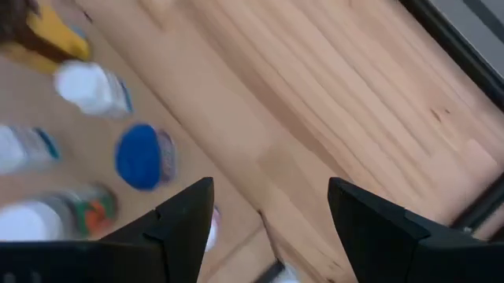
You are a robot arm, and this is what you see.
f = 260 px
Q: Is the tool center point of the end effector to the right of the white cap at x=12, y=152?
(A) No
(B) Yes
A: B
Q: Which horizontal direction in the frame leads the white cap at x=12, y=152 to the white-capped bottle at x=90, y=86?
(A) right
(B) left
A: A
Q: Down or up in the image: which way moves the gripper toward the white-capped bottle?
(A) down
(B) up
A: B
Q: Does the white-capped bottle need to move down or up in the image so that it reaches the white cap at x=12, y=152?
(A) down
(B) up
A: A
